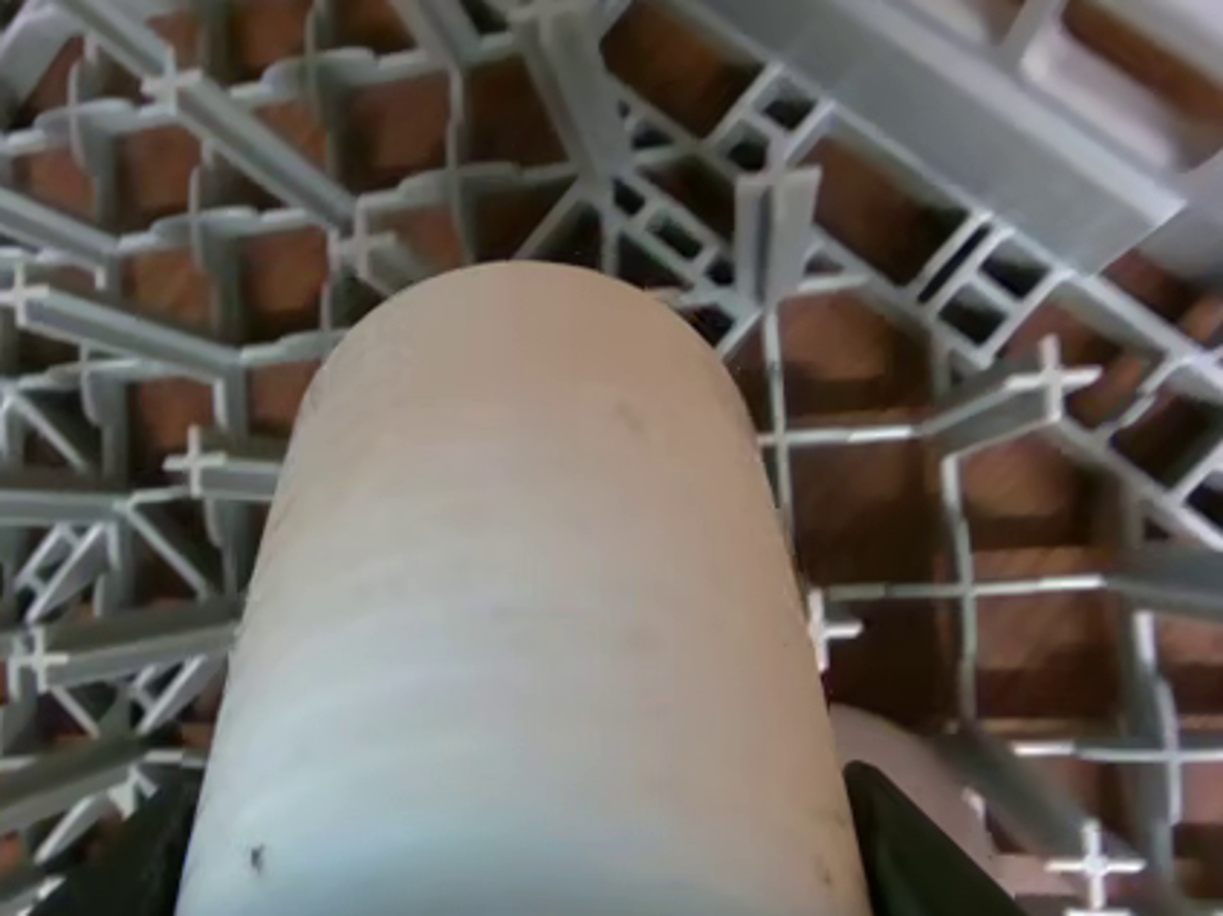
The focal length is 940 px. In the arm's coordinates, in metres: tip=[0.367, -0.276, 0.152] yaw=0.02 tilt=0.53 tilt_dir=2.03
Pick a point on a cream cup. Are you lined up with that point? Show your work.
Cream cup: at (521, 637)
Going straight down, the gripper lands at: (495, 860)
Gap right in the picture: about 0.005 m
Gap up in the picture: about 0.024 m
Picture right, in the arm's axes = (cos(yaw), sin(yaw)) = (cos(0.02), sin(0.02)) = (1.000, 0.020)
Picture up, in the arm's axes = (-sin(yaw), cos(yaw)) = (-0.020, 1.000)
Move = gap right * picture right + gap up * picture up = 0.005 * (1.000, 0.020) + 0.024 * (-0.020, 1.000) = (0.005, 0.024) m
Goal = tip + move = (0.367, -0.276) + (0.005, 0.024) = (0.372, -0.252) m
Length of the move = sqrt(0.005^2 + 0.024^2) = 0.025 m
Lined up (within 0.02 m)? 0.025 >= 0.02, so no
